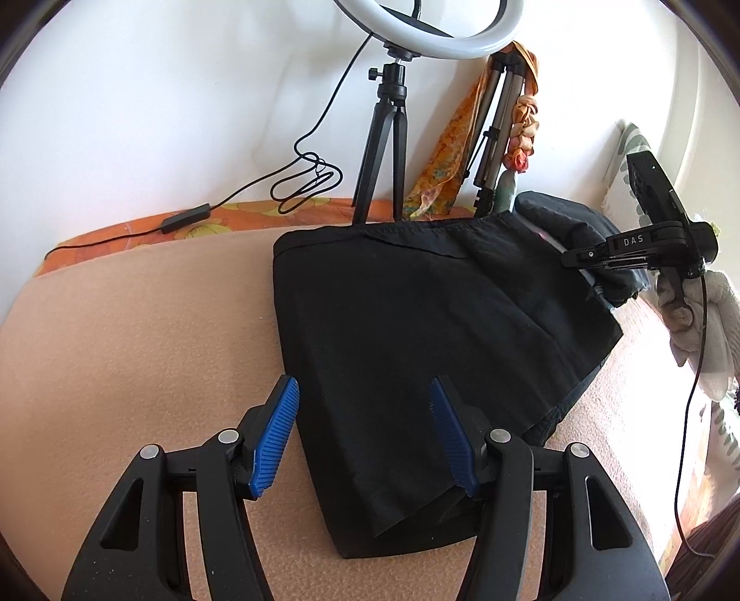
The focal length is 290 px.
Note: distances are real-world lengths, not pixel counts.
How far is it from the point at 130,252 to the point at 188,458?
0.292m

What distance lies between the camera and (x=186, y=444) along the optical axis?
0.125 metres

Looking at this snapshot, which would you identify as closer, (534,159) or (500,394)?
(500,394)

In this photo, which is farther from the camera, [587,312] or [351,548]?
[587,312]

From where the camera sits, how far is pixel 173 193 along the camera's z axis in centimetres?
30.3

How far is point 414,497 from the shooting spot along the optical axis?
4.53 inches

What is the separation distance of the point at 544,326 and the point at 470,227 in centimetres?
13.9

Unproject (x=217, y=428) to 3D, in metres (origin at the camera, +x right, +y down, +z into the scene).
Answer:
(-0.086, 0.072, 0.138)

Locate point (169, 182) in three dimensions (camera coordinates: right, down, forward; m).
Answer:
(-0.265, -0.167, 0.291)

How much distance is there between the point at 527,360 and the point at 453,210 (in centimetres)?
34.4

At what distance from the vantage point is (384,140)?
0.873 ft

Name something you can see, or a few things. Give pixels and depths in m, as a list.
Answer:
- black tripod (384, 139): 0.265 m
- peach-coloured fleece blanket (139, 347): 0.161 m

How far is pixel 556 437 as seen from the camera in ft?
0.547

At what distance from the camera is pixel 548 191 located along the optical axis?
1.750ft

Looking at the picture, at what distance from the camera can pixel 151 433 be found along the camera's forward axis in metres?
0.122

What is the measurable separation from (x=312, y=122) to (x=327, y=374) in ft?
1.060

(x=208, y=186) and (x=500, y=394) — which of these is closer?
(x=500, y=394)

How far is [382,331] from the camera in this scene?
0.626ft
